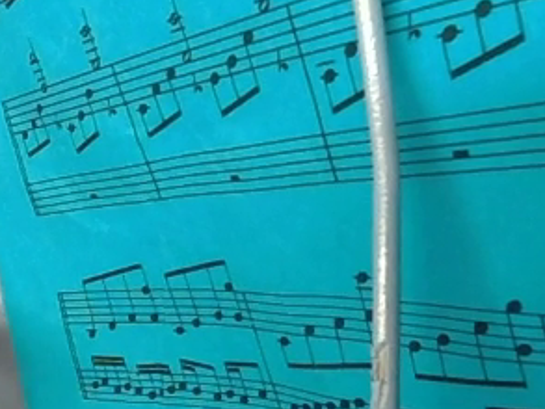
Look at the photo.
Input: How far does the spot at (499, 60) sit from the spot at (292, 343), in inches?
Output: 2.2
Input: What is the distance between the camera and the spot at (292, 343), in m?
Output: 0.119
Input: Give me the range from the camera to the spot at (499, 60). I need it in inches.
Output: 3.2
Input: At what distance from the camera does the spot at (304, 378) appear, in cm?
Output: 12.1
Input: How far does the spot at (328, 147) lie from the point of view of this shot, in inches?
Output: 4.0
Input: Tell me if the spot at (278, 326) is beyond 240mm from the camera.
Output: No.
